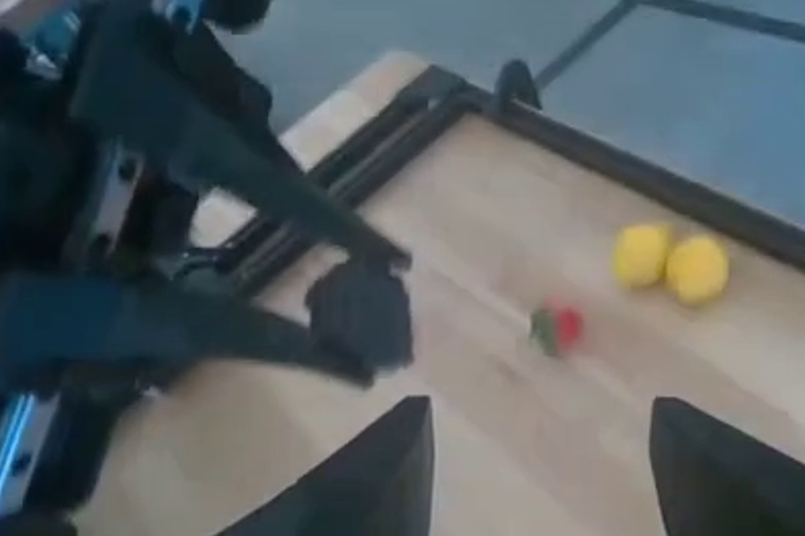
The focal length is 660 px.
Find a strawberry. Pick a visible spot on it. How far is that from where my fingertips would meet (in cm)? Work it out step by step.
Where the fingertips would meet: at (557, 433), depth ~ 10.9 cm
Strawberry: at (556, 332), depth ~ 49.5 cm
Ahead = object depth - fingertip depth = 49.5 - 10.9 = 38.6 cm
Right of the fingertips ~ 3.6 cm
Down from the fingertips ~ -0.9 cm
Straight-line distance = sqrt(ahead**2 + right**2 + down**2) = sqrt(38.6**2 + 3.6**2 + (-0.9)**2) = 38.8 cm
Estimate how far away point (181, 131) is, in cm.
15.8
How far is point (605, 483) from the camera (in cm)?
43.6
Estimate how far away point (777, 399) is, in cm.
43.3
